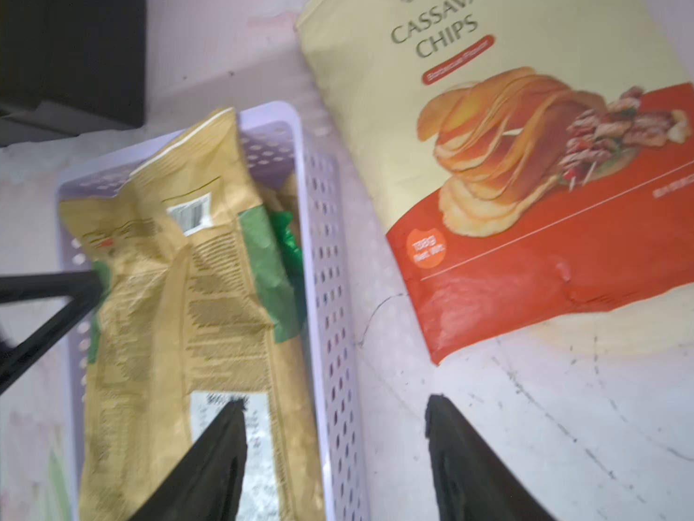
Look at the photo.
**Question:** What's the forward offset of the tan bag at (196, 343) from the fingertips along the tool axis, in mm? Digits only.
**Answer:** 104

**Question:** How far must the arm move sideways so the gripper is aligned with the tan bag at (196, 343), in mm? Digits only. Use signs: + is right.
**Answer:** -99

